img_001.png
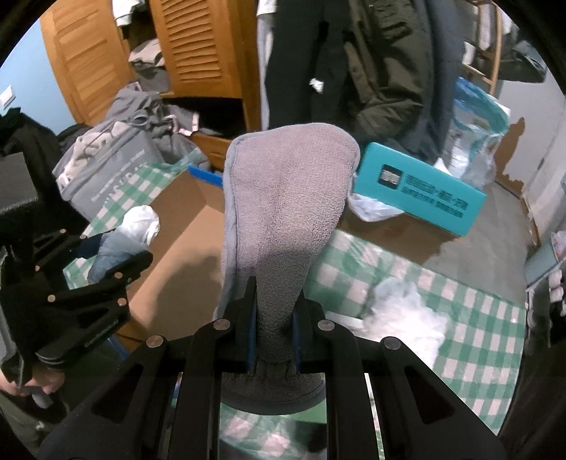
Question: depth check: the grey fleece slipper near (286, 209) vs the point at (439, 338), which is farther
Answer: the point at (439, 338)

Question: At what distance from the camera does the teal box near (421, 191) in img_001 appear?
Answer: 0.420 meters

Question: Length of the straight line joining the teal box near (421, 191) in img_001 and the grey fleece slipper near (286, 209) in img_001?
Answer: 0.463 meters

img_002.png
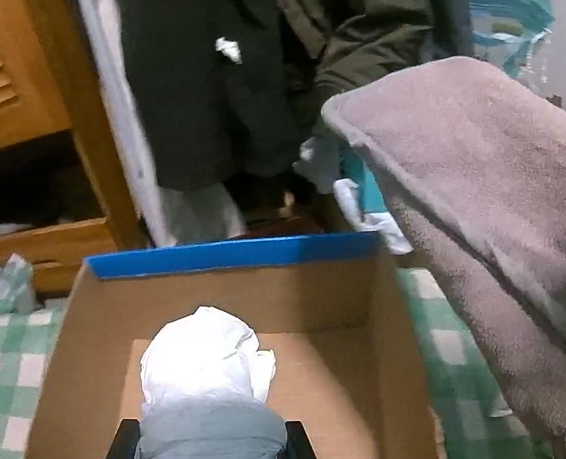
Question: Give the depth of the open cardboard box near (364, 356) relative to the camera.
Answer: 0.333 meters

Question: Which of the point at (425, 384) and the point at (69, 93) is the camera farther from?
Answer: the point at (69, 93)

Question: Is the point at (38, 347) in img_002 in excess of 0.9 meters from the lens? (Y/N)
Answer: N

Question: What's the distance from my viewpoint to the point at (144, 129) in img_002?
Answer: 0.570 meters

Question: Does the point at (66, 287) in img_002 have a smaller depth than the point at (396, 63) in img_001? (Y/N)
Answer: N

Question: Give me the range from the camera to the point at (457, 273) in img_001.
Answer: 0.658 meters

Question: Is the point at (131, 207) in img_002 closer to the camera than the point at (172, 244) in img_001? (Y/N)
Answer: N

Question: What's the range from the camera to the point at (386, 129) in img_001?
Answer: 0.389 meters

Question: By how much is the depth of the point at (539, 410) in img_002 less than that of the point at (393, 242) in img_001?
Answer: 0.481 meters

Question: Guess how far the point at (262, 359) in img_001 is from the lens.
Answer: 0.101 meters

